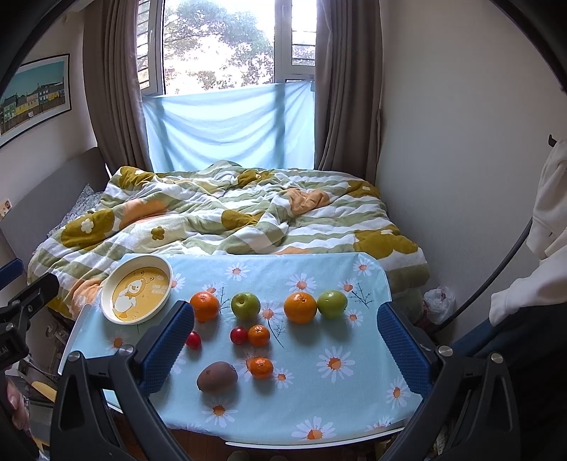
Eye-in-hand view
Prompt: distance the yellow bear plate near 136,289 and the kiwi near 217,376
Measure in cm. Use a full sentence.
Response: The vector from the yellow bear plate near 136,289 to the kiwi near 217,376 has a length of 30.0 cm.

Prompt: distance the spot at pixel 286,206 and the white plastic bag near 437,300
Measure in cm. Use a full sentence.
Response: The vector from the spot at pixel 286,206 to the white plastic bag near 437,300 has a length of 75.1 cm.

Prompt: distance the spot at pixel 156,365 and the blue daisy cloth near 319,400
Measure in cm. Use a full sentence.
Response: The vector from the spot at pixel 156,365 to the blue daisy cloth near 319,400 has a length of 29.5 cm.

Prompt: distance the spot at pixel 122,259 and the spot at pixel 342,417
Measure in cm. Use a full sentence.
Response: The vector from the spot at pixel 122,259 to the spot at pixel 342,417 has a length of 63.9 cm.

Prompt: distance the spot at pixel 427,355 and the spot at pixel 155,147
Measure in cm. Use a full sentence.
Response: The vector from the spot at pixel 427,355 to the spot at pixel 155,147 has a length of 188.4 cm.

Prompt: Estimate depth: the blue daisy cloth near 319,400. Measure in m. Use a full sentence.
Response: From the viewpoint of this photo, the blue daisy cloth near 319,400 is 0.266 m away.

